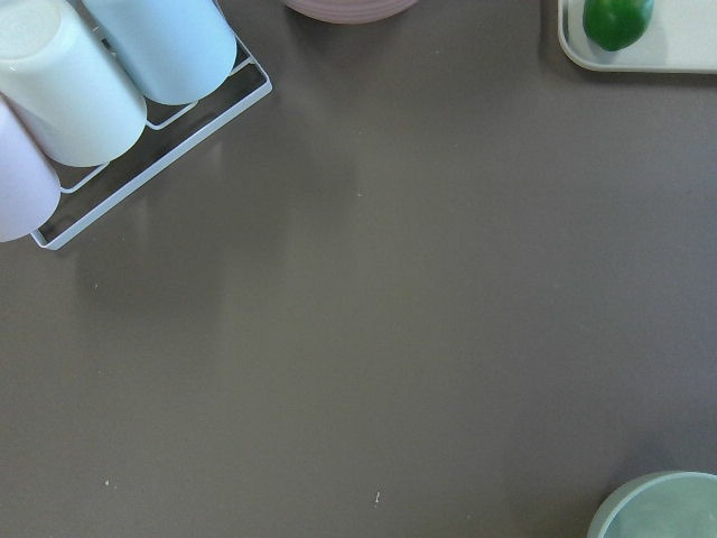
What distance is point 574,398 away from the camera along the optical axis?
39.9 cm

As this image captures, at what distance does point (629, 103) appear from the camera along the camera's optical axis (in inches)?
16.68

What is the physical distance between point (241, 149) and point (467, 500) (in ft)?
1.08

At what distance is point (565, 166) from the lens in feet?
1.38

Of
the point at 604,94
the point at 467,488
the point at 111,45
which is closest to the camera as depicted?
the point at 111,45

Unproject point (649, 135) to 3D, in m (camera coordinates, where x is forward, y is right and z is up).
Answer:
(0.420, 0.235, 0.111)

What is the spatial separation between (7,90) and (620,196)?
0.42m

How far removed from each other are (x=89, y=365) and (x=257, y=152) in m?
0.22

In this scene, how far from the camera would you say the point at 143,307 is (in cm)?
41.6

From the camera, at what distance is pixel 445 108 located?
16.83 inches

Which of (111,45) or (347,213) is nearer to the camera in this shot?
(111,45)

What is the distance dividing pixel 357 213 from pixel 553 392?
20.6 cm

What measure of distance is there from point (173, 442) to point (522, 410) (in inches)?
10.66

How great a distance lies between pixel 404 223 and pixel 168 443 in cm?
25.2

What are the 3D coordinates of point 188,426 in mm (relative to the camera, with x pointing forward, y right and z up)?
(405, -132, -120)

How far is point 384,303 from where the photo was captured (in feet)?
1.35

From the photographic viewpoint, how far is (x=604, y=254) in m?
0.41

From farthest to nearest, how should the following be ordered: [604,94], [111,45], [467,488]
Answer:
[604,94], [467,488], [111,45]

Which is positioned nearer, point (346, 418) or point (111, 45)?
point (111, 45)

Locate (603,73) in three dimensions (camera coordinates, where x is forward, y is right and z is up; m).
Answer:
(0.427, 0.200, 0.163)

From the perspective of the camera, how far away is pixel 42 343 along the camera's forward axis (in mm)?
415

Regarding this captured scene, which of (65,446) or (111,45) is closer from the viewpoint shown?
(111,45)

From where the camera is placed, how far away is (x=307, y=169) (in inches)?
16.74
